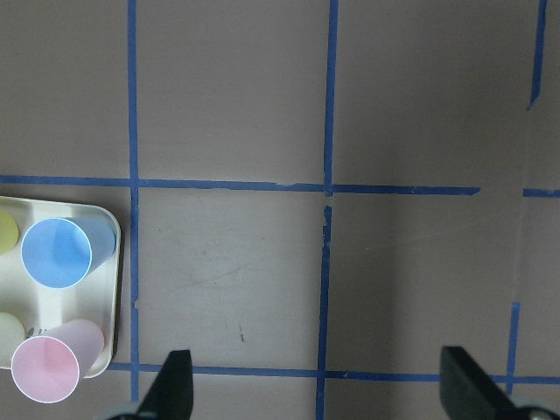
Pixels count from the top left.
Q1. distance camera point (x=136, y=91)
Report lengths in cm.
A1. 49.1 centimetres.

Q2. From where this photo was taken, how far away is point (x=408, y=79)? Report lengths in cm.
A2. 48.3 centimetres.

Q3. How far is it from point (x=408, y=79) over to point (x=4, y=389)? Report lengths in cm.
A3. 64.9 centimetres.

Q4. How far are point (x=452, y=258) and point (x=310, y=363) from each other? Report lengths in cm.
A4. 22.3 centimetres.

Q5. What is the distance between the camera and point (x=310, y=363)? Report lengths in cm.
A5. 52.0 centimetres.

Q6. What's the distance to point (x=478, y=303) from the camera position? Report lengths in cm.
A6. 50.8 centimetres.

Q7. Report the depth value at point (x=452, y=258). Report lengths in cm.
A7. 50.3 centimetres.

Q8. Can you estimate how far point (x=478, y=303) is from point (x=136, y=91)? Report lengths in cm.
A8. 49.5 centimetres.

